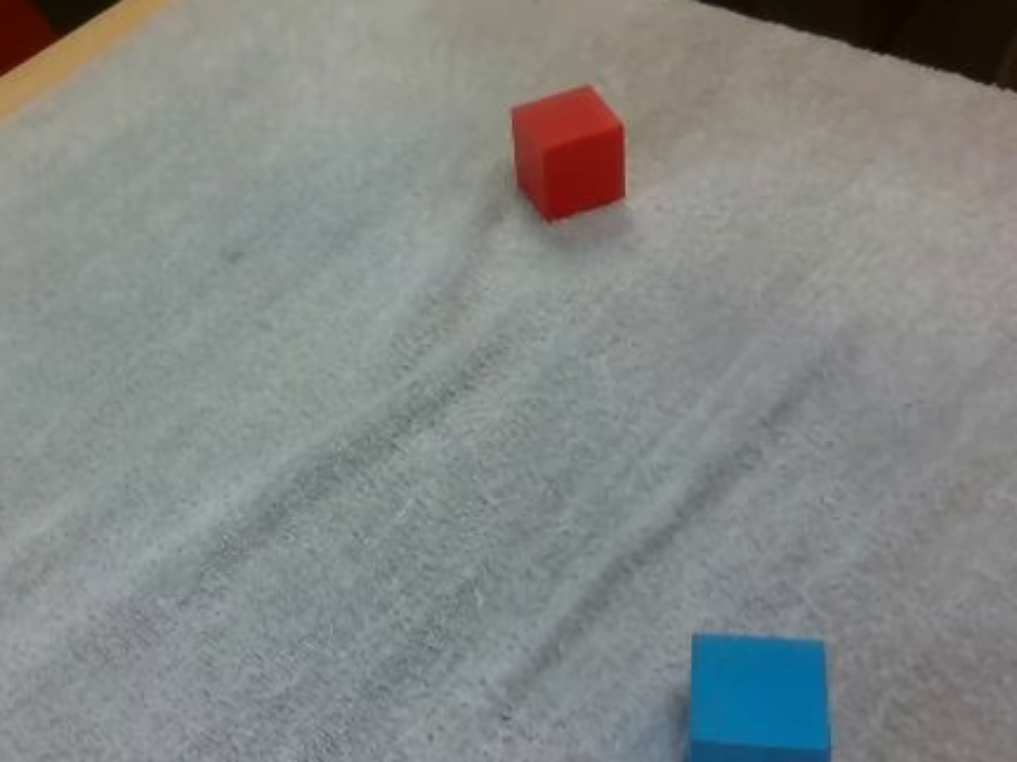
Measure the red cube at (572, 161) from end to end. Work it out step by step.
Actual size ≈ 5.3 cm
Edge pixels: (552, 95), (587, 208)
Apparent size = sqrt((587 - 552)^2 + (208 - 95)^2) = 118 px
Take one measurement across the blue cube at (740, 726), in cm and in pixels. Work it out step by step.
Actual size ≈ 3.9 cm
Edge pixels: (689, 724), (828, 730)
Apparent size = sqrt((828 - 689)^2 + (730 - 724)^2) = 139 px
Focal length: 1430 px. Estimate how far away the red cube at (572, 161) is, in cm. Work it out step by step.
Depth = focal length * actual size / apparent size = 1430 * 5.3 / 118 = 64.2 cm
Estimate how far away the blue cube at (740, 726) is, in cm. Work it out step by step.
Depth = focal length * actual size / apparent size = 1430 * 3.9 / 139 = 40.1 cm
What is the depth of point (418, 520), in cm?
53.6
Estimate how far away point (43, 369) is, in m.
0.623
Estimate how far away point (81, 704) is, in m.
0.496
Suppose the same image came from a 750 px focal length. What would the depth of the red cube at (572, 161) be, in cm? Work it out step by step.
Depth = focal length * actual size / apparent size = 750 * 5.3 / 118 = 33.7 cm
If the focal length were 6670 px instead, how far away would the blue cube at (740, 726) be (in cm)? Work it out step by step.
Depth = focal length * actual size / apparent size = 6670 * 3.9 / 139 = 187.1 cm
